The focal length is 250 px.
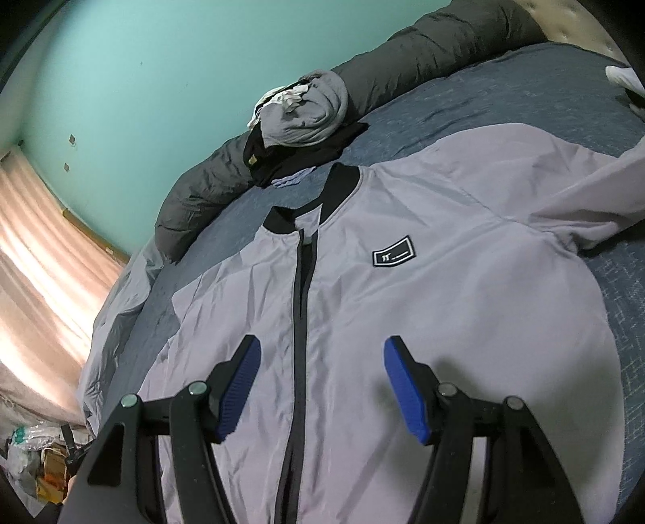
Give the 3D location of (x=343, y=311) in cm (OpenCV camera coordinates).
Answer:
(1.8, 3.0, 21.4)

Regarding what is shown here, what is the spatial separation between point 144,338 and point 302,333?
732 millimetres

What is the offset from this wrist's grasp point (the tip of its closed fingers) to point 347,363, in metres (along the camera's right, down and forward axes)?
(0.018, 0.031, 0.056)

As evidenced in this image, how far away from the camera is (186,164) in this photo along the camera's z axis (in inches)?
40.68

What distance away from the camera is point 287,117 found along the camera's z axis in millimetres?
576

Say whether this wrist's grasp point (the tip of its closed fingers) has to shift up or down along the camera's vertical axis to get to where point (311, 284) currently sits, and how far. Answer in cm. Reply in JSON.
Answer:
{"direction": "up", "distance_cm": 2.8}

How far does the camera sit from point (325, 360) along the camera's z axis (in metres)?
0.200

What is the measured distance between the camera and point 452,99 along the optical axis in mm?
371

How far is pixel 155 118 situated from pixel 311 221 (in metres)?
1.172

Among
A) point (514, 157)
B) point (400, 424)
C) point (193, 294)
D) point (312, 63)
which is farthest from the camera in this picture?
point (312, 63)

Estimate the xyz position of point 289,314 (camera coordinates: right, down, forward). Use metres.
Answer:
(-0.036, 0.040, 0.263)

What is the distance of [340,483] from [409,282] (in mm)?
162

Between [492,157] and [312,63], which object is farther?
[312,63]

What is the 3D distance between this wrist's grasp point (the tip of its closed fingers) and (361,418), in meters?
0.073

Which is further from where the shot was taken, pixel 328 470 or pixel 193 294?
pixel 193 294

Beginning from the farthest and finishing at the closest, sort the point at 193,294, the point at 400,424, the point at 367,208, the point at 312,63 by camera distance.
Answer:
the point at 312,63
the point at 193,294
the point at 367,208
the point at 400,424

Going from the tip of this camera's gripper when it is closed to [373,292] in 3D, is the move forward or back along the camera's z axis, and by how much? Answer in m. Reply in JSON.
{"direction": "forward", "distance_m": 0.077}

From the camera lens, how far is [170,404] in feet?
0.209

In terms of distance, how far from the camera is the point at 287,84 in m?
0.773

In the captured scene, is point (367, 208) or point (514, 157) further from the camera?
point (367, 208)

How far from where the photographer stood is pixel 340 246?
0.278 meters

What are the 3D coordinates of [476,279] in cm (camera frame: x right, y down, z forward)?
(10.8, 0.2, 15.0)

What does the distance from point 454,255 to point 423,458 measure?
14.7cm

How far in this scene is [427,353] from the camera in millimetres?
148

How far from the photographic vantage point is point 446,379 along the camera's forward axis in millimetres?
131

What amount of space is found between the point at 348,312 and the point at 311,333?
43 mm

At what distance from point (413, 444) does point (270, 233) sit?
1.131 ft
